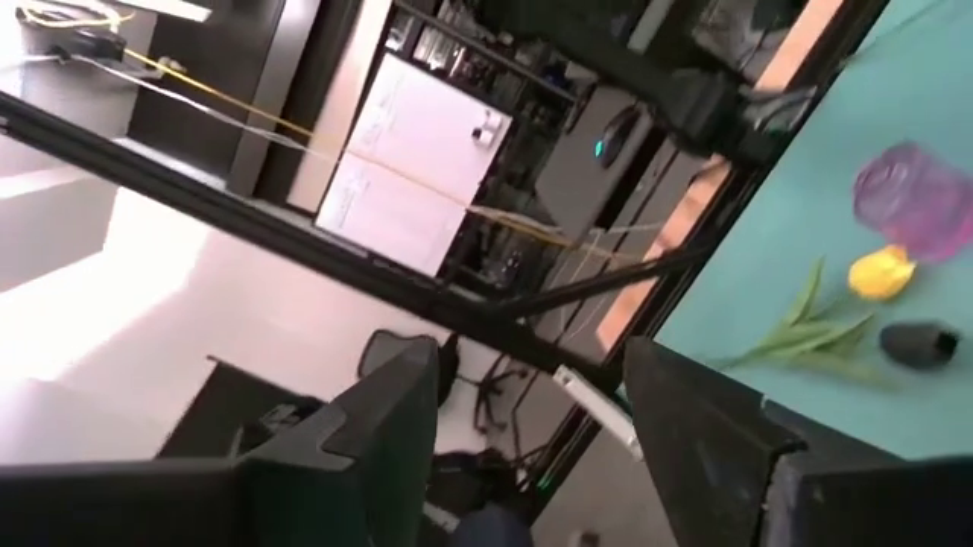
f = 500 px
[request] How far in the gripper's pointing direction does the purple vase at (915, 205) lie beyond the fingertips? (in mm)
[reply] about 254 millimeters
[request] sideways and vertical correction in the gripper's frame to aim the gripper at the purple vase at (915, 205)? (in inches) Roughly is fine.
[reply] right by 12 inches / down by 1 inch
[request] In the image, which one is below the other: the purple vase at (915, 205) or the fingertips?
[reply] the fingertips
